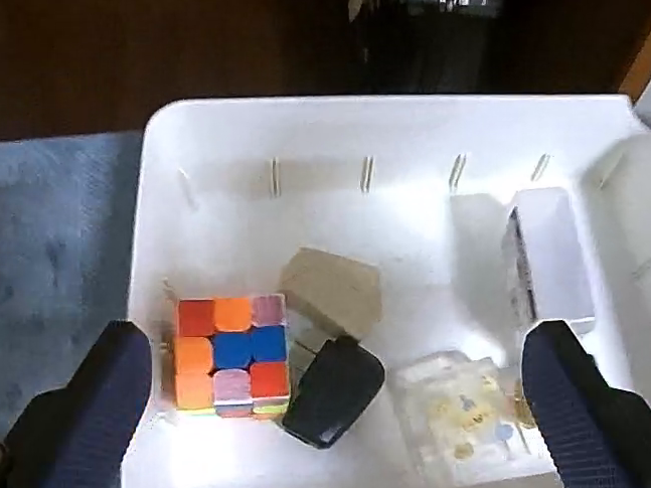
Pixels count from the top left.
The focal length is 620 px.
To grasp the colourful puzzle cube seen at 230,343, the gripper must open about 5.2 cm.
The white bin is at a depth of 38.6 cm.
